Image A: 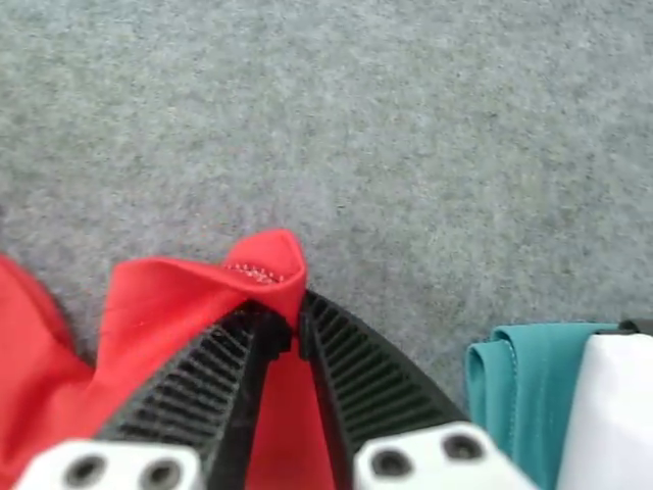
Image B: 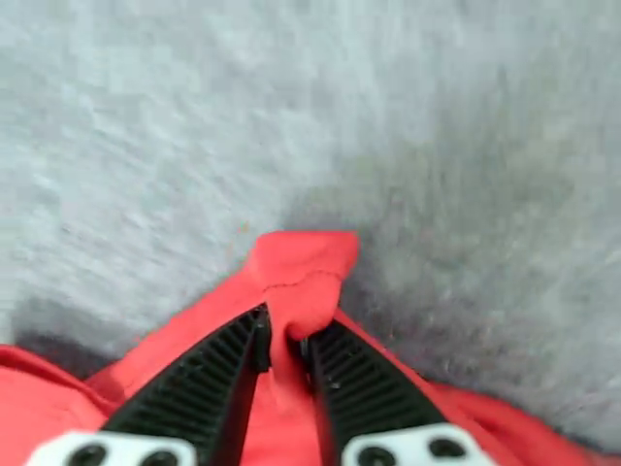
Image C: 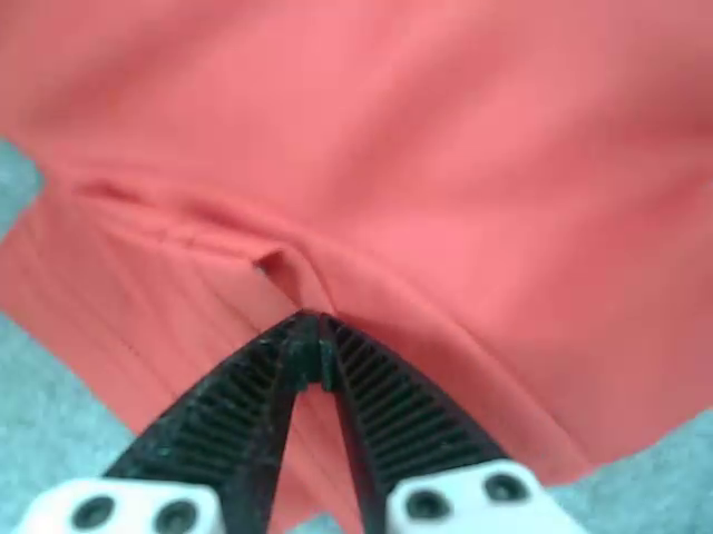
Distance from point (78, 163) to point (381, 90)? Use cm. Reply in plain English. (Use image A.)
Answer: Close to 12.0 cm.
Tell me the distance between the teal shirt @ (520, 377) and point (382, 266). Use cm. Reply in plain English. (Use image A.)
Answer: Roughly 5.8 cm.
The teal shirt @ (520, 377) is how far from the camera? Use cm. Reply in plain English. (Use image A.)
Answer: Its depth is about 15.0 cm.
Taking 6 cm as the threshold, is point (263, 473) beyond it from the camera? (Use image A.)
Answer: Yep.
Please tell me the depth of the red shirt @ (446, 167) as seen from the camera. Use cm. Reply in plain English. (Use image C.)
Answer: Roughly 11.7 cm from the viewpoint.
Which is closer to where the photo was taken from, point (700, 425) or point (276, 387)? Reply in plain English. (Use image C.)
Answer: Point (276, 387), by the look of it.
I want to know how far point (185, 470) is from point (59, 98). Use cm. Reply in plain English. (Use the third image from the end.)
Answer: I'd say 15.9 cm.
